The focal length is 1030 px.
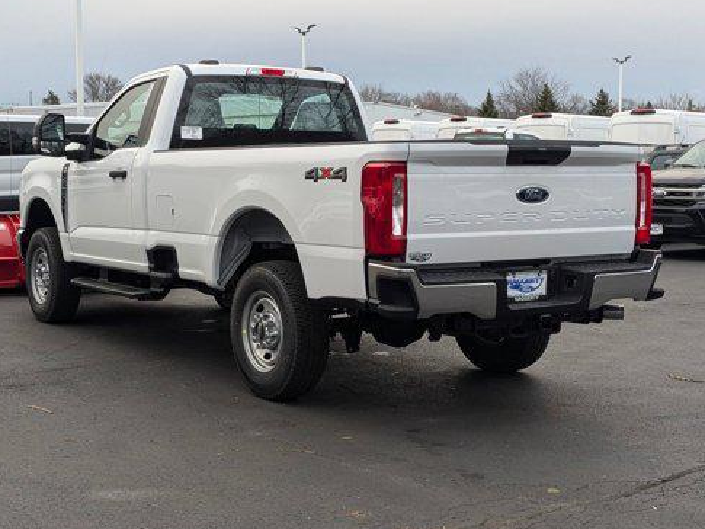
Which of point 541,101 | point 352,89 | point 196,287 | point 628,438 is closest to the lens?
point 628,438

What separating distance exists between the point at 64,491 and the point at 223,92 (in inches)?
159

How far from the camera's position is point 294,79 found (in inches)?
332

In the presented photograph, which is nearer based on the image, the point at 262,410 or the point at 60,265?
the point at 262,410

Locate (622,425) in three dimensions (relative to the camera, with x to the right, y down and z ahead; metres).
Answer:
(1.61, 0.96, 6.27)

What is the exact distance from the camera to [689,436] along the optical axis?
6.00 metres

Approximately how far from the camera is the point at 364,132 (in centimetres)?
877

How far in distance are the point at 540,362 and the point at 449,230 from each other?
2638mm

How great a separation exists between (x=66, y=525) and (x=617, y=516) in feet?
7.90

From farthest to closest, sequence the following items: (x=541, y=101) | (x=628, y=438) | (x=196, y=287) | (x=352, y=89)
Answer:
(x=541, y=101), (x=352, y=89), (x=196, y=287), (x=628, y=438)

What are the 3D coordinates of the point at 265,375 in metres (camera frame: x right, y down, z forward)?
(-0.55, 0.71, 6.57)

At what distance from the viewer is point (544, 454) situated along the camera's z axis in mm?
5643

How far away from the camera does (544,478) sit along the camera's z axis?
205 inches

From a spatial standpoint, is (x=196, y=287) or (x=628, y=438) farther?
(x=196, y=287)

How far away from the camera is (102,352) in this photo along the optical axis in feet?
27.2

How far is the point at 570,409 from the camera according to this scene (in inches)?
263

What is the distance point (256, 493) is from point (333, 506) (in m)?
0.40

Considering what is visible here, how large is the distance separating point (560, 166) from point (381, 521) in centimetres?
265

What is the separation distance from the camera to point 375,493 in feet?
16.2

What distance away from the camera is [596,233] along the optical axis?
6458 millimetres

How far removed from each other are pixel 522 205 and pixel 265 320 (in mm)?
1811

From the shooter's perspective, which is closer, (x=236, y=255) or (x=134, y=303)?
(x=236, y=255)

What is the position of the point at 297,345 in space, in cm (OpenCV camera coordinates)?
(-33, 49, 623)
